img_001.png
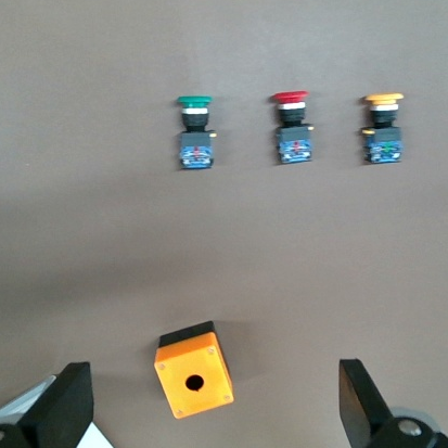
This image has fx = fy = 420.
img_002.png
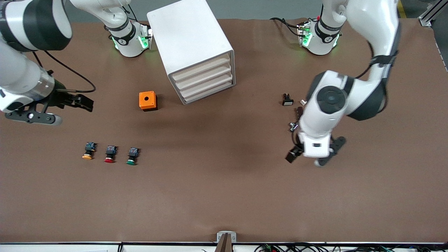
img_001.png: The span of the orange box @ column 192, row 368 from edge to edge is 0.08 m.
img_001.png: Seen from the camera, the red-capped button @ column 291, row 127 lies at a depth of 0.46 m.
